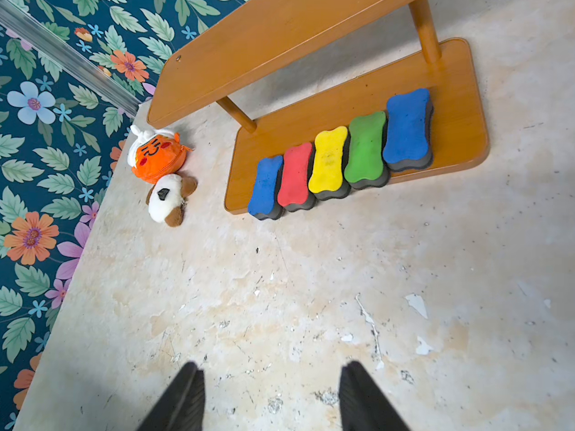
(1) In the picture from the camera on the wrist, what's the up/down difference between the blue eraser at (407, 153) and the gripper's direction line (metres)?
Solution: up by 0.008 m
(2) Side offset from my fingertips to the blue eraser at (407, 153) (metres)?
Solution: right by 0.122 m
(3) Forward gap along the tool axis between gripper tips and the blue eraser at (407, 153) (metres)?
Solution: 0.188 m
